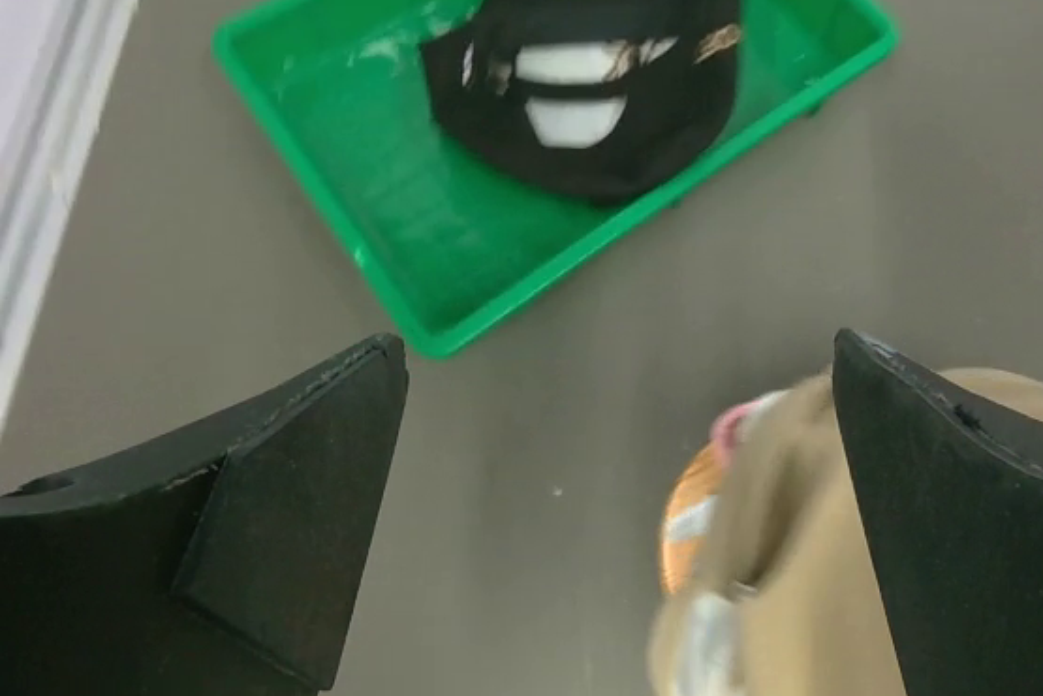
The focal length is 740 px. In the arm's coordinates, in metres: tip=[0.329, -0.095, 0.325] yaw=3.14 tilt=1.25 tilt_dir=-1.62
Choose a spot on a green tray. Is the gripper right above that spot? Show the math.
Green tray: pixel (453, 243)
Where the gripper would land: (554, 476)
Gap right in the picture: about -0.068 m
Gap up in the picture: about 0.140 m
Picture right, in the arm's axes = (cos(yaw), sin(yaw)) = (cos(3.14), sin(3.14)) = (-1.000, 0.002)
Picture up, in the arm's axes = (-sin(yaw), cos(yaw)) = (-0.002, -1.000)
Move = gap right * picture right + gap up * picture up = -0.068 * (-1.000, 0.002) + 0.140 * (-0.002, -1.000) = (0.068, -0.140) m
New position = tip + move = (0.329, -0.095) + (0.068, -0.140) = (0.397, -0.235) m
Distance to move = sqrt(0.068^2 + (-0.140)^2) = 0.156 m
Lined up (within 0.02 m)? 0.156 >= 0.02, so no
